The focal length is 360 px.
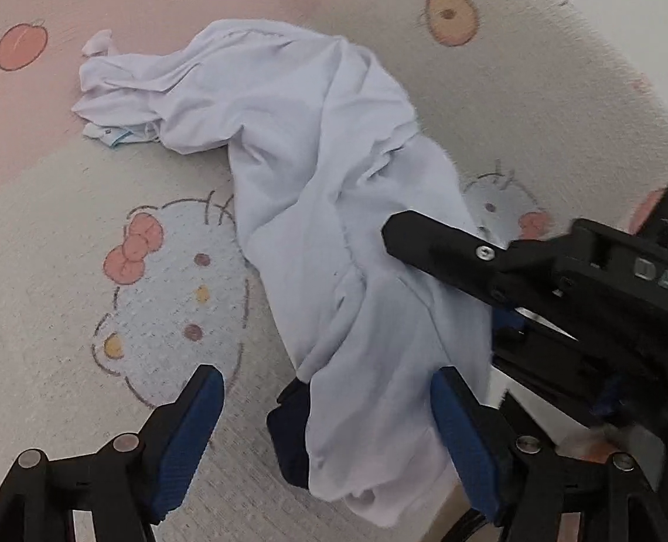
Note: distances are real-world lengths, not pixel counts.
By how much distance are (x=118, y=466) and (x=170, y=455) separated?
0.013m

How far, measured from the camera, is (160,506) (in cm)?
6.0

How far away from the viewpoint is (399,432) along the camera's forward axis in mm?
122

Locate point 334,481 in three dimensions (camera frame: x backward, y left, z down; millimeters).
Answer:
(-123, -1, 82)

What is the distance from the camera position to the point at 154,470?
0.065 metres

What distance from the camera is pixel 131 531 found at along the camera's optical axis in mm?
45

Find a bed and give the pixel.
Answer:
(8,284)

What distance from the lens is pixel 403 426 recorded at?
0.401ft

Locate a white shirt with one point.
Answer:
[330,179]

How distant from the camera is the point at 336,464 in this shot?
4.84 inches

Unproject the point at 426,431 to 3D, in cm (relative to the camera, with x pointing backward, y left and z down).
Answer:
(-12.2, -3.5, 5.9)

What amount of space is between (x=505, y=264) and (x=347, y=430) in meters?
0.083

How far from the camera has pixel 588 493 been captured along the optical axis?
0.055m

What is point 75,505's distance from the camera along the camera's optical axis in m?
0.055
